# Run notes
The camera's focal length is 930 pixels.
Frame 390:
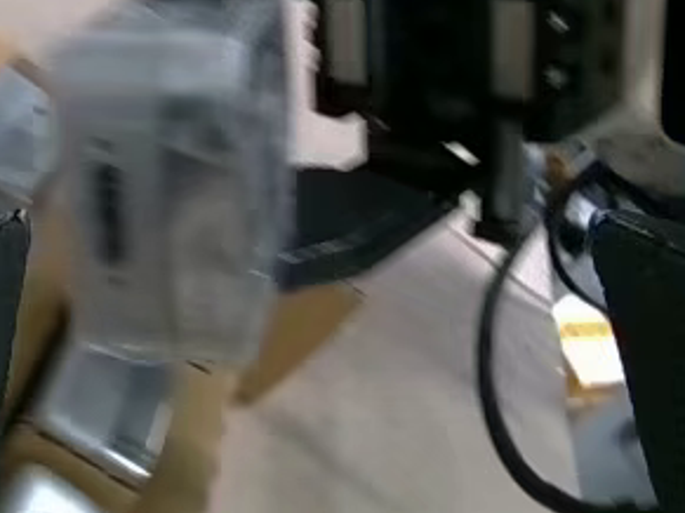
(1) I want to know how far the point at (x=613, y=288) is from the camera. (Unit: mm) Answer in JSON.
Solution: {"value_mm": 107}
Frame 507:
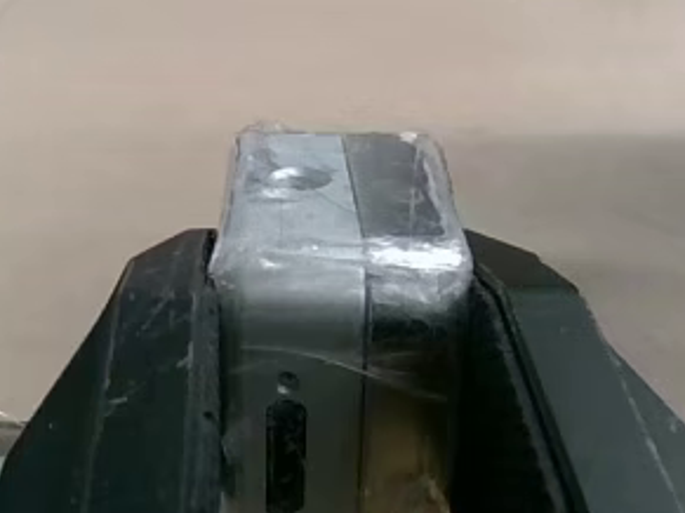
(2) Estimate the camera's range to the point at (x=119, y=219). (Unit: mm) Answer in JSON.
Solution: {"value_mm": 285}
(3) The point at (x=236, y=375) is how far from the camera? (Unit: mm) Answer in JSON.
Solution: {"value_mm": 83}
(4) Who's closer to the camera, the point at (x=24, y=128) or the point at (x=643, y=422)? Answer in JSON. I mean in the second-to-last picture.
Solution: {"value": "point at (x=643, y=422)"}
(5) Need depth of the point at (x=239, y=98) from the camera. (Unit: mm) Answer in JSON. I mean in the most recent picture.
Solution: {"value_mm": 375}
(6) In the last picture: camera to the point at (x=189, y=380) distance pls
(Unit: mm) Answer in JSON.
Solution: {"value_mm": 68}
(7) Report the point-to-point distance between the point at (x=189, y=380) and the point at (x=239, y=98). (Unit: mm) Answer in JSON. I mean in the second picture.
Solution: {"value_mm": 317}
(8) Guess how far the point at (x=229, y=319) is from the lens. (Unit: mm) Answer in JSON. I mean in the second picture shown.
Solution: {"value_mm": 82}
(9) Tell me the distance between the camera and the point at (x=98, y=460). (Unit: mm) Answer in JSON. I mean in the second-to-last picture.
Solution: {"value_mm": 167}
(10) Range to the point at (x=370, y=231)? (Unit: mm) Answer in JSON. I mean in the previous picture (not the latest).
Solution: {"value_mm": 173}
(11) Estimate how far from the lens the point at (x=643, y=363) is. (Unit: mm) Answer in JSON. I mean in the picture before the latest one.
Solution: {"value_mm": 98}
